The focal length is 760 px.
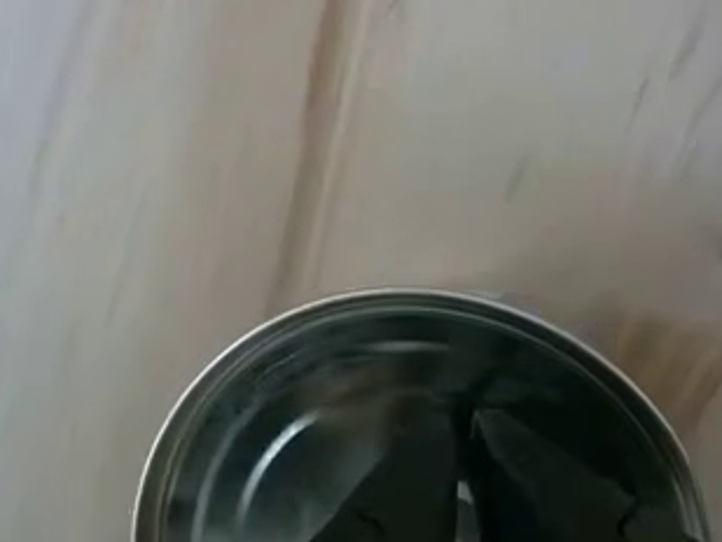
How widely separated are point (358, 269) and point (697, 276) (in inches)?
2.39

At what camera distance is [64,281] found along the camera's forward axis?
15.7cm

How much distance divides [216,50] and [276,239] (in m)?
0.037

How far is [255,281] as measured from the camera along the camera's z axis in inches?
5.80

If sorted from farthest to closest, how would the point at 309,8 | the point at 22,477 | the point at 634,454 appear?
the point at 22,477
the point at 309,8
the point at 634,454

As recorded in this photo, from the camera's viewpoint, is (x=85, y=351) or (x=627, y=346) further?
(x=85, y=351)

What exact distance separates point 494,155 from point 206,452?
0.073 metres

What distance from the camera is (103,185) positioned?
0.503 ft

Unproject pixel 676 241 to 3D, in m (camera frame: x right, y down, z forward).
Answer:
(0.055, -0.005, 0.130)

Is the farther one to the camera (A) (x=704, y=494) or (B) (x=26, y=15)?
(B) (x=26, y=15)

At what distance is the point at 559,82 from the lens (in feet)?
0.435

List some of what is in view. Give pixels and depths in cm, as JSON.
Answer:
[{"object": "open tin can", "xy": [276, 440], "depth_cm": 13.1}]

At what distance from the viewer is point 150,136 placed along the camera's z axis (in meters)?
0.150

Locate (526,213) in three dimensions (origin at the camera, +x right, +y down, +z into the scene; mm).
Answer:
(30, -10, 135)

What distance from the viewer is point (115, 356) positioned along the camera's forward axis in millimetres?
155

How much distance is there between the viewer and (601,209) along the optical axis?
13.2 cm

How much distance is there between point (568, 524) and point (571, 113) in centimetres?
8.3

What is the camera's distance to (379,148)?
0.140 metres
